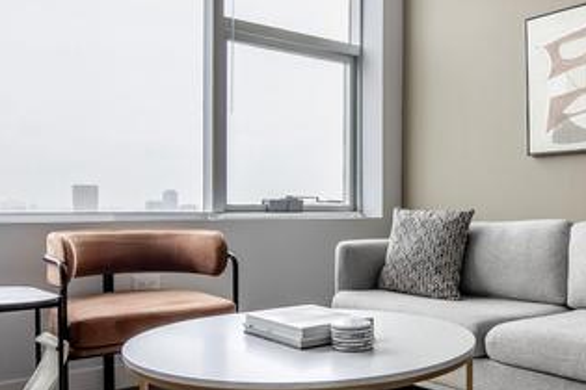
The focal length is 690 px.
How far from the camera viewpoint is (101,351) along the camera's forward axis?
274cm

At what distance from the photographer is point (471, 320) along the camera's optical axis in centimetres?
266

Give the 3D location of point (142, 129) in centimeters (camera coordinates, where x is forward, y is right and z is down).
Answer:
(380, -76, -34)

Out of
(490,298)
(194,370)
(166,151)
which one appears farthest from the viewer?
(166,151)

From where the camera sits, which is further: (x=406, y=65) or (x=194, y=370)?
(x=406, y=65)

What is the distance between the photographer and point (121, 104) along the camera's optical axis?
374cm

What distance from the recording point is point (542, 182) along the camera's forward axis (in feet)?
11.5

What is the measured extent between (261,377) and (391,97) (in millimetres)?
3085

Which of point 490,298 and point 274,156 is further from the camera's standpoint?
point 274,156

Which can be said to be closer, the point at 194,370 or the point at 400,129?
the point at 194,370

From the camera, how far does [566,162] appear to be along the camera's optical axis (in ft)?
11.1

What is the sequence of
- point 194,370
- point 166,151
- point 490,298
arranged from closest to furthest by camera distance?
point 194,370 < point 490,298 < point 166,151

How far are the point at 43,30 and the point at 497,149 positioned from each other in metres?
2.38

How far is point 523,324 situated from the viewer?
247 cm

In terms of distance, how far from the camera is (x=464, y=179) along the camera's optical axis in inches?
157

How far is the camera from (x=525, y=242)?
3.13 meters

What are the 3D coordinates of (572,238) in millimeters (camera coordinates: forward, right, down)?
(2978, 1271, 199)

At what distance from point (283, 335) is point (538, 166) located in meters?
2.12

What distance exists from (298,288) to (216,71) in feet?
4.30

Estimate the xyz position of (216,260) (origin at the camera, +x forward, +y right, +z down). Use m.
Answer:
(3.29, -0.33, 0.30)

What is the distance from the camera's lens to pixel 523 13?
11.8 ft

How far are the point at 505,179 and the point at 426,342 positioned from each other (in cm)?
202

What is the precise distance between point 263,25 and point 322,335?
8.80 ft
